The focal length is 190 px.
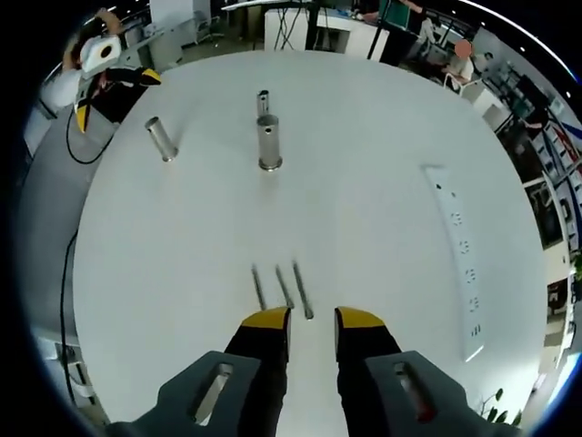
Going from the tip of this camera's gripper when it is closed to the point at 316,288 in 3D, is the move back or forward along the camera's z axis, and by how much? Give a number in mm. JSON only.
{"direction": "forward", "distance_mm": 40}

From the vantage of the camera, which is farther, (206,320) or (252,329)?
(206,320)

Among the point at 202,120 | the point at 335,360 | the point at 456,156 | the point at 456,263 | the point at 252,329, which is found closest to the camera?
the point at 252,329

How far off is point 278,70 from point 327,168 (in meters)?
0.283

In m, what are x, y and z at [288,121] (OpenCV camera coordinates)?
(-0.020, -0.141, 0.242)

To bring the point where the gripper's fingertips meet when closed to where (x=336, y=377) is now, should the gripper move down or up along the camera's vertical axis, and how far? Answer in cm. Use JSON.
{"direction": "down", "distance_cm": 8.2}

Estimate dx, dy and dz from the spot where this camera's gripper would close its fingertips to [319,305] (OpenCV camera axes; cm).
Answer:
(1.1, 1.2, 3.5)

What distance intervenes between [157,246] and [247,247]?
0.104m

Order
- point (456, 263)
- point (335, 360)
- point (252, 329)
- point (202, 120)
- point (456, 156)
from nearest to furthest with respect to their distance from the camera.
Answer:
point (252, 329) → point (335, 360) → point (456, 263) → point (202, 120) → point (456, 156)

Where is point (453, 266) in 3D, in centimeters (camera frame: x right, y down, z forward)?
(19.2, 5.6, 18.7)

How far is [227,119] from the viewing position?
23.6 cm

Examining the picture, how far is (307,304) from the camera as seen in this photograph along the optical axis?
6.28 inches

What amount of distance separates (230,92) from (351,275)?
1.119ft

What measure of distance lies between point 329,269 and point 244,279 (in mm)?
78

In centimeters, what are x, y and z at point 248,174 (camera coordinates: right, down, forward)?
(-6.0, -5.3, 20.3)

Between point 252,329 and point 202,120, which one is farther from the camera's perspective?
point 202,120

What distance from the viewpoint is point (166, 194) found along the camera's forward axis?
184 millimetres

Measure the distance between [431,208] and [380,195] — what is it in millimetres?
80

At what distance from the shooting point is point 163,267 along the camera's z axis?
154 millimetres

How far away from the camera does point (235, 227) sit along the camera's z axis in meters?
0.179

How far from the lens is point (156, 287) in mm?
146

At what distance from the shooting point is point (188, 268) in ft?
0.520

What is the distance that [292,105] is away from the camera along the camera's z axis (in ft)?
0.848

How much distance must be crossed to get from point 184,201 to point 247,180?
3.02 inches

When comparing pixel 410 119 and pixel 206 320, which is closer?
pixel 206 320

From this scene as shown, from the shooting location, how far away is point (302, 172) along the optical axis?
0.211 meters

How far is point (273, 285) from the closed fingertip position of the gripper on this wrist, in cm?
4.9
